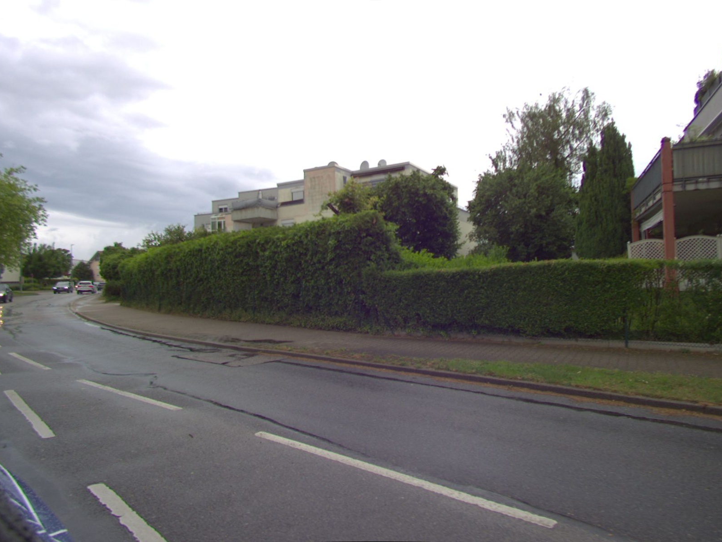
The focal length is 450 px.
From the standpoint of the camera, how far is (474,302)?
10159mm

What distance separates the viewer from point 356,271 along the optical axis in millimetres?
12221

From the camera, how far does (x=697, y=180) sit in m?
10.8

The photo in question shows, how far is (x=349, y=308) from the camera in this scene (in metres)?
12.3

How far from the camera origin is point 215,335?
12.7 m

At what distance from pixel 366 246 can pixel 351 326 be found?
2.14m

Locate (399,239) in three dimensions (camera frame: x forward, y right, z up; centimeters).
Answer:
(1247, 108, 84)

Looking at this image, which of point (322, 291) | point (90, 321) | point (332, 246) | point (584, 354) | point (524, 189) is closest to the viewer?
point (584, 354)

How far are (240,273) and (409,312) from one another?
748 centimetres

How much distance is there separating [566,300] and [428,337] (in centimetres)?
325

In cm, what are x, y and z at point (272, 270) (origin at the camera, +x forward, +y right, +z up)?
(1492, -291, 2)

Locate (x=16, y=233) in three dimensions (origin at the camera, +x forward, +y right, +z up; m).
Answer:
(59.30, -44.03, 4.62)

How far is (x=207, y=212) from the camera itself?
70.4 metres

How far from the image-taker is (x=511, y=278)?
384 inches

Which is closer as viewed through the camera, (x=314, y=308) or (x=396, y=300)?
(x=396, y=300)

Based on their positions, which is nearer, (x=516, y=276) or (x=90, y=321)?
(x=516, y=276)

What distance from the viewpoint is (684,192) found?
449 inches

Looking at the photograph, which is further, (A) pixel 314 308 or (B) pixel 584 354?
(A) pixel 314 308

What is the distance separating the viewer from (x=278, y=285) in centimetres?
1488

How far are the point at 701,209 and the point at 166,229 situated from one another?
163 feet

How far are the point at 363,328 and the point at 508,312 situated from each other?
3.89m

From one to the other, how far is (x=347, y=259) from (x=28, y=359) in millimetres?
7372

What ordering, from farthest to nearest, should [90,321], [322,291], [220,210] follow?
[220,210]
[90,321]
[322,291]
